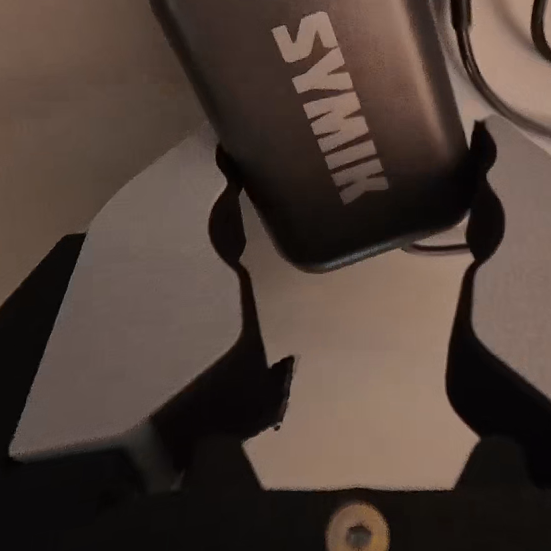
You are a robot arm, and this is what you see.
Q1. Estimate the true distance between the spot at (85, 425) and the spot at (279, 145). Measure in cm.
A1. Best guess: 5.6cm.

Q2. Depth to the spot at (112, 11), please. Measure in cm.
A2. That's 14.1cm.

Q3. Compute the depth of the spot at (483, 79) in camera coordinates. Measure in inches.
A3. 5.9in.

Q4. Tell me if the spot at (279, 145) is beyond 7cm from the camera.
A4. Yes

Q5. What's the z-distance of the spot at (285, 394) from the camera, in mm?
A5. Looks like 229mm.

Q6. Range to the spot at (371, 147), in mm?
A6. It's 101mm away.

